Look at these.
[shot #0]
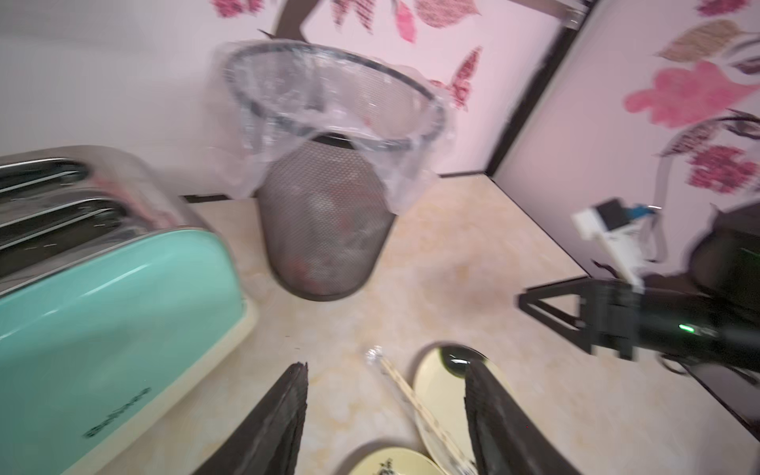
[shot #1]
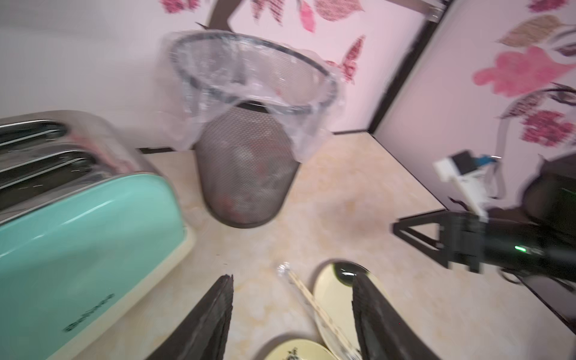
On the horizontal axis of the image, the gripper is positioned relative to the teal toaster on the right.
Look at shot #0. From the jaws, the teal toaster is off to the left as seen in the photo.
